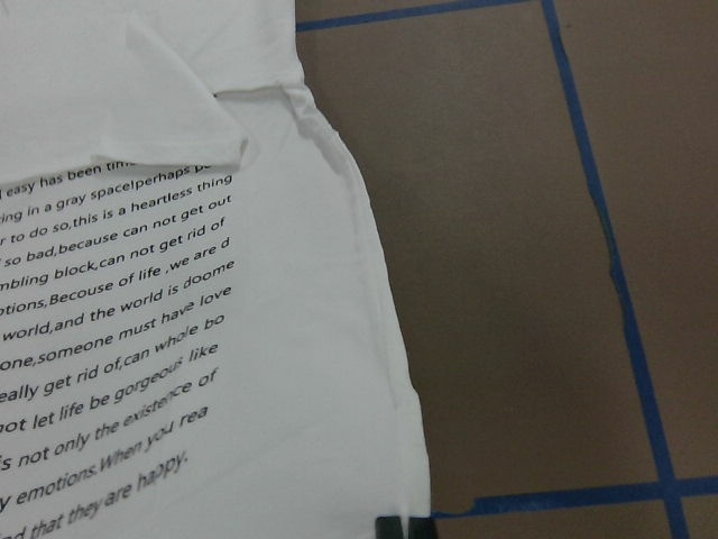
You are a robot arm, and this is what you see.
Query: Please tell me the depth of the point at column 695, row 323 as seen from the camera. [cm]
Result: approximately 34.4cm
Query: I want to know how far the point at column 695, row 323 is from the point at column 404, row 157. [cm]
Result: approximately 23.3cm
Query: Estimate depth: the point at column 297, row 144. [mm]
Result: approximately 415mm
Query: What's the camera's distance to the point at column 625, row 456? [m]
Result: approximately 0.321m
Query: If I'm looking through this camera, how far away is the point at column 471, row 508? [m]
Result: approximately 0.319m
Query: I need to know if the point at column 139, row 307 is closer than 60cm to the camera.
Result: yep
